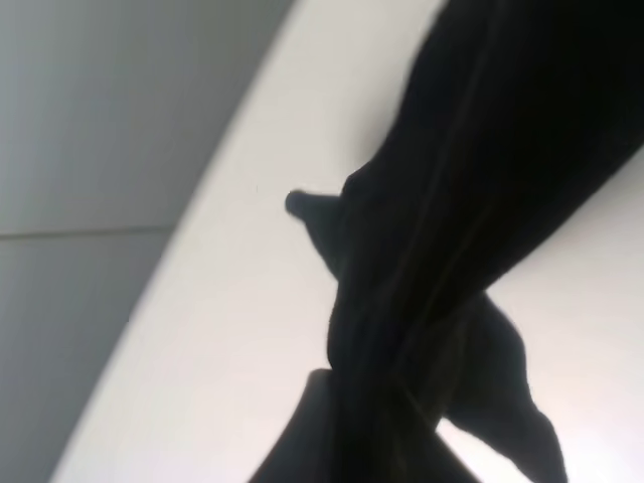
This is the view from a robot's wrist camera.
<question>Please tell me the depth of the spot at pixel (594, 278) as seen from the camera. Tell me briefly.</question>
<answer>Roughly 32.6 cm from the viewpoint.</answer>
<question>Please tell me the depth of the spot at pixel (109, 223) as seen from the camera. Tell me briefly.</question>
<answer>Roughly 57.2 cm from the viewpoint.</answer>
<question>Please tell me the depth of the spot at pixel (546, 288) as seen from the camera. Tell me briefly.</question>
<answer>Roughly 33.9 cm from the viewpoint.</answer>
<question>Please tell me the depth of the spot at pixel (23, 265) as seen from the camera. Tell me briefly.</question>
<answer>Roughly 55.6 cm from the viewpoint.</answer>
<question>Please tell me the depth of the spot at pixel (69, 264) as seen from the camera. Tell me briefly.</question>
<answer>Roughly 56.8 cm from the viewpoint.</answer>
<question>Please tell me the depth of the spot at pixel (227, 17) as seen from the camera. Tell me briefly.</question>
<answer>Roughly 50.0 cm from the viewpoint.</answer>
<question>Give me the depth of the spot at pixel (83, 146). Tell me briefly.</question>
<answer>The depth is 53.5 cm.</answer>
